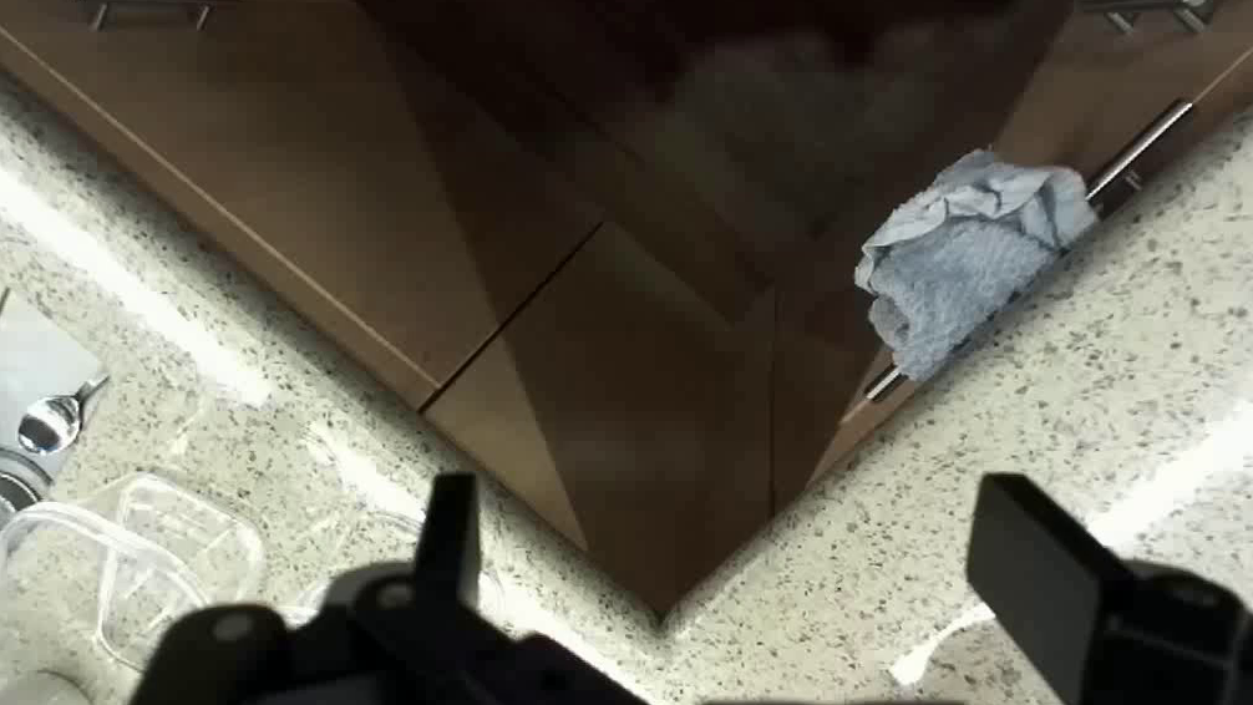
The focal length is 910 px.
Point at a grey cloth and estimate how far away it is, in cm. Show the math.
Position in the image: (984, 229)
Edge pixels: (876, 327), (1047, 168)
Apparent size = √((1047 − 876)² + (327 − 168)²) = 233 px
Physical size ≈ 11.9 cm
Depth = focal length × physical size ÷ apparent size = 910 × 11.9 ÷ 233 = 46.5 cm
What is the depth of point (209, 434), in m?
0.522
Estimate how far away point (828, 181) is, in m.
1.204
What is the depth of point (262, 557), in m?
0.546
